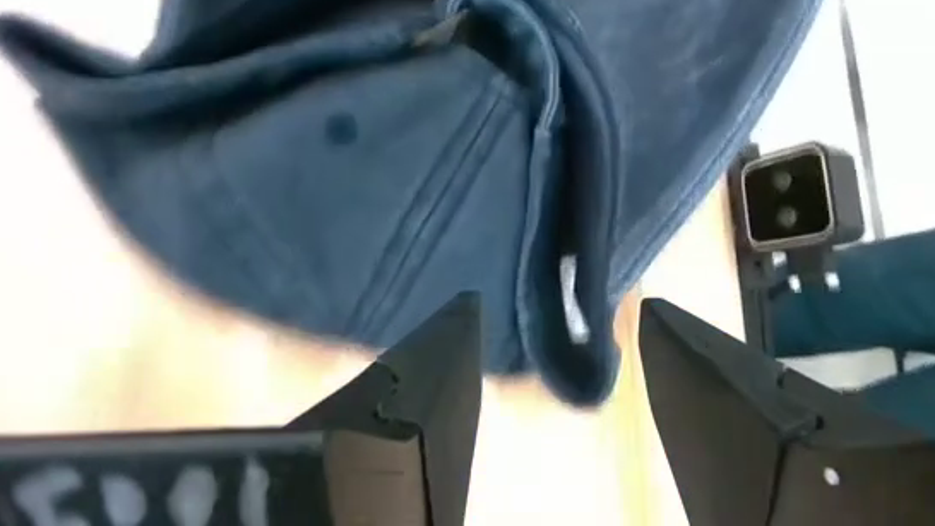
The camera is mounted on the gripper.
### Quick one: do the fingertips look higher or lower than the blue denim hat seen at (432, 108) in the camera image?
lower

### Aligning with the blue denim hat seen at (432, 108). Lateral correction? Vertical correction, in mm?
41 to the left and 26 up

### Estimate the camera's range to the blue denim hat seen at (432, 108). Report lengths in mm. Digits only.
197

